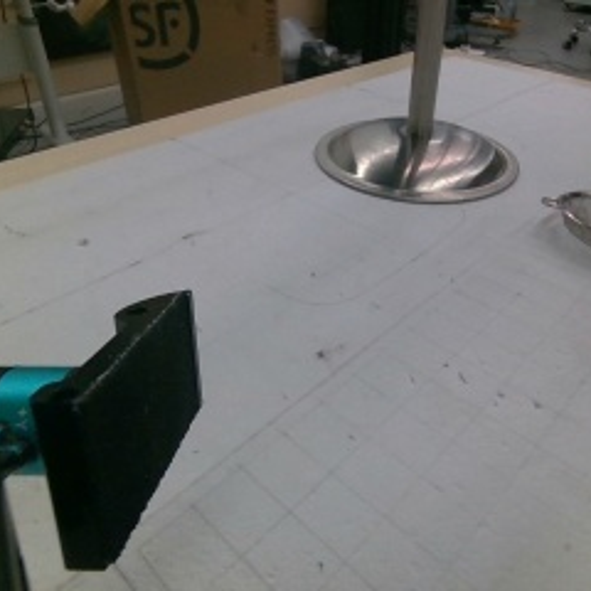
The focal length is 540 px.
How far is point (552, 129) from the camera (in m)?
0.462
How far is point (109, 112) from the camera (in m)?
2.184
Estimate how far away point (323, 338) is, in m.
0.236
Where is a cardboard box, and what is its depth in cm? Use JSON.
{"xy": [195, 45], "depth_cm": 170.9}
